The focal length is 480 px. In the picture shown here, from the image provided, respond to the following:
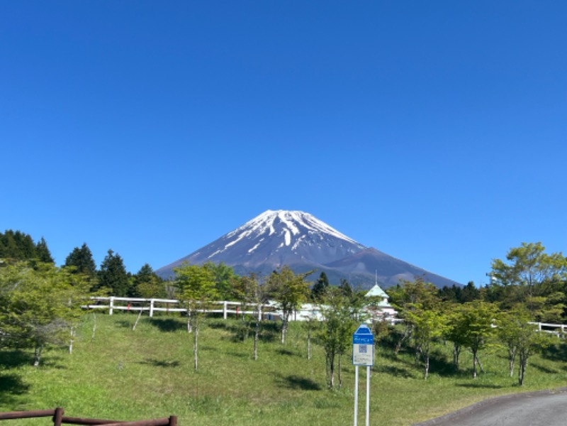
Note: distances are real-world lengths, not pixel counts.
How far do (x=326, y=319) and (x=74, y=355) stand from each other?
12680 millimetres

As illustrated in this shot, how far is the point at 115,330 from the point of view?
94.7 ft

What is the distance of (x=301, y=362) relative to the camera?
26.7 m

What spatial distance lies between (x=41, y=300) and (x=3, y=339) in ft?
6.23

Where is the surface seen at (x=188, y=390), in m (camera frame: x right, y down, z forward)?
(-4.12, 7.67, 20.66)

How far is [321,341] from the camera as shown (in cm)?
2517

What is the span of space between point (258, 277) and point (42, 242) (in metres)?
55.1

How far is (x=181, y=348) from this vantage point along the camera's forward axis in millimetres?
26656

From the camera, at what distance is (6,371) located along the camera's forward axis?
20312 mm

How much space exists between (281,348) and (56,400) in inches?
542

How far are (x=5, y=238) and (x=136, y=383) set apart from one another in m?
52.7

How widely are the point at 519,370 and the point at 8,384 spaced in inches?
1115

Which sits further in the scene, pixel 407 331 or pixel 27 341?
pixel 407 331

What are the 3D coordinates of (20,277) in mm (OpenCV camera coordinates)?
(-11393, 2783, 20750)

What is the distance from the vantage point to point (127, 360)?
24156mm

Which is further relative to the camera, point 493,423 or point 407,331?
point 407,331

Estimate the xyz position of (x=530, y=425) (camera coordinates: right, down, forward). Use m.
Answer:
(7.04, 6.05, 13.63)

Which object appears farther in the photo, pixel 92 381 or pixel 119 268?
pixel 119 268

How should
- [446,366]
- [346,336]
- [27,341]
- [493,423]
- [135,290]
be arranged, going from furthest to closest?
1. [135,290]
2. [446,366]
3. [346,336]
4. [27,341]
5. [493,423]

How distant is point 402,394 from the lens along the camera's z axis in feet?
72.2

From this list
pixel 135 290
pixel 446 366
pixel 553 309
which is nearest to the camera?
pixel 446 366

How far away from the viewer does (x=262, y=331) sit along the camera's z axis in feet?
103

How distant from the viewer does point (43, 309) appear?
1934cm
